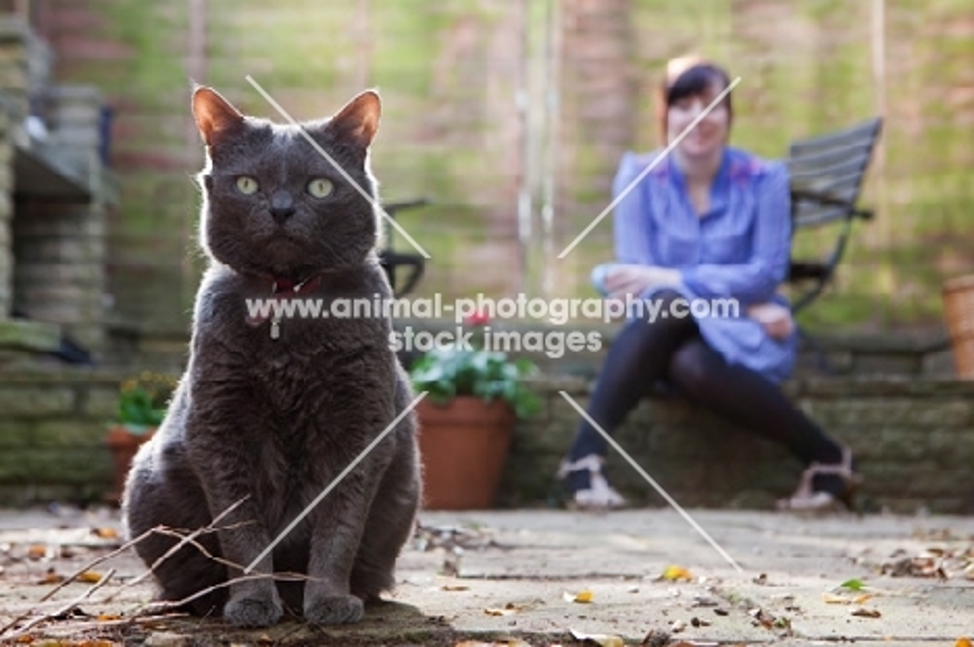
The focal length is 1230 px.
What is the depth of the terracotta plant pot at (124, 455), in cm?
390.4
